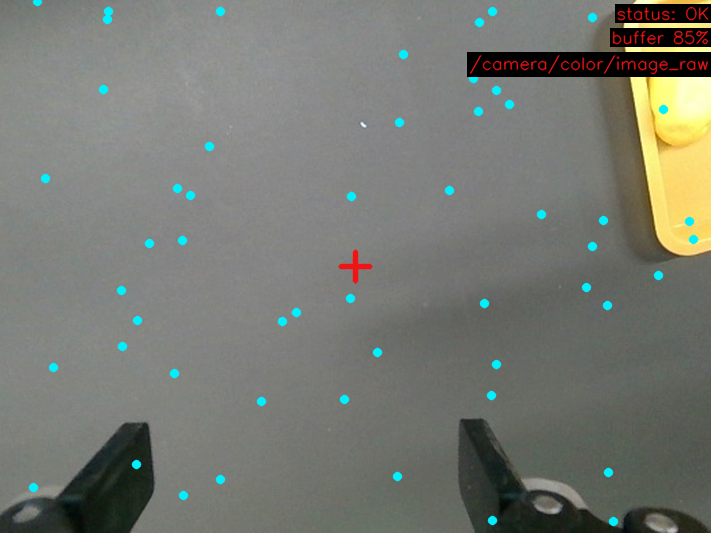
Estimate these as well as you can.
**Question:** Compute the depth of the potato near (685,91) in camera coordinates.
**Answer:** About 48.7 cm

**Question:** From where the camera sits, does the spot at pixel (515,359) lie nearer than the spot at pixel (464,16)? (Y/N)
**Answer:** N

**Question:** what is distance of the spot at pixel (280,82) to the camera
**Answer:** About 52.3 cm

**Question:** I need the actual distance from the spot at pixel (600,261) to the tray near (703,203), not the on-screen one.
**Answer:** About 12.0 cm

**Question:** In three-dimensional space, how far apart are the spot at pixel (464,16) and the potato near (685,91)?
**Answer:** About 21.6 cm

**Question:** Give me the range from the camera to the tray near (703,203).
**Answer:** About 56.0 cm

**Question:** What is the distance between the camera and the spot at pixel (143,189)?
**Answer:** About 54.4 cm

